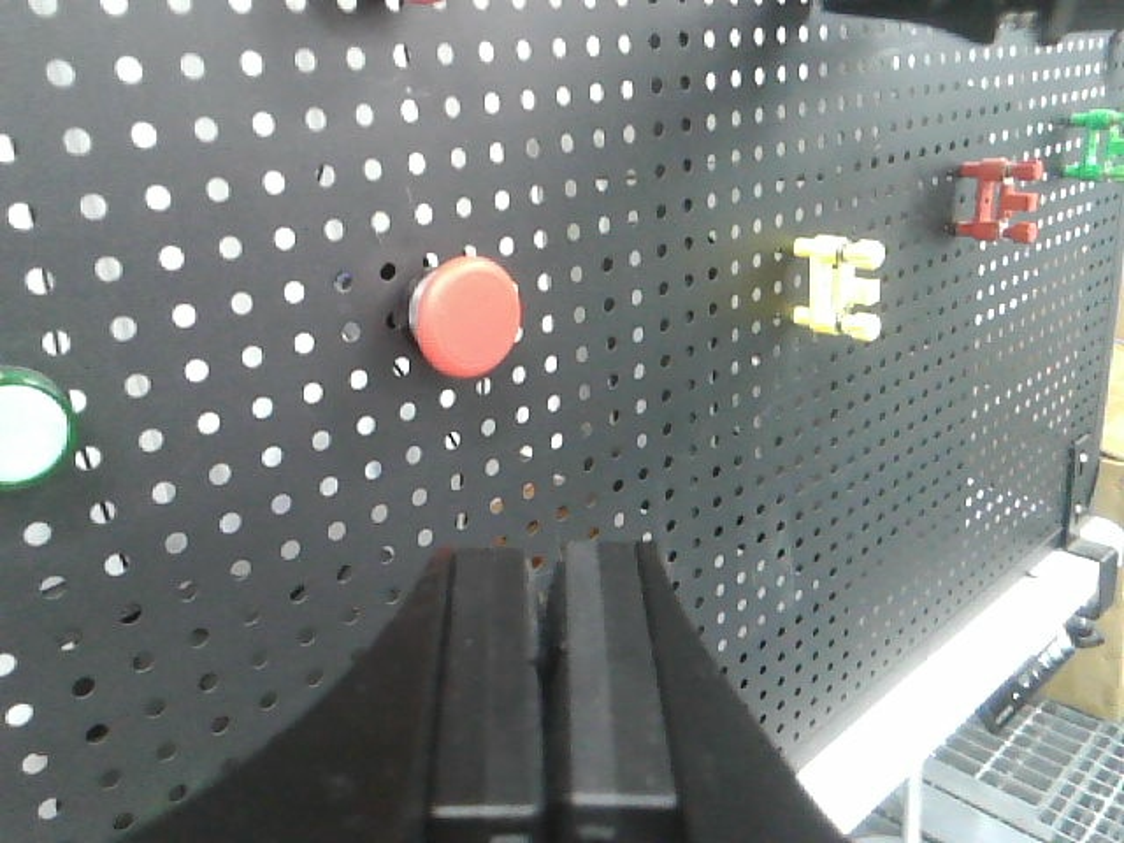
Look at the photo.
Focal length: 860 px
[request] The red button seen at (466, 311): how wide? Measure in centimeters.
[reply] Maybe 3.7 centimeters.
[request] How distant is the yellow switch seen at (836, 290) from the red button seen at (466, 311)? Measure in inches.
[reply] It's about 7.5 inches.
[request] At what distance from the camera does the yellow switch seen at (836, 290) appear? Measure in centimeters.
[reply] It's about 38.1 centimeters away.
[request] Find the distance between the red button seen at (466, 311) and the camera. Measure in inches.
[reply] Estimated at 10.6 inches.
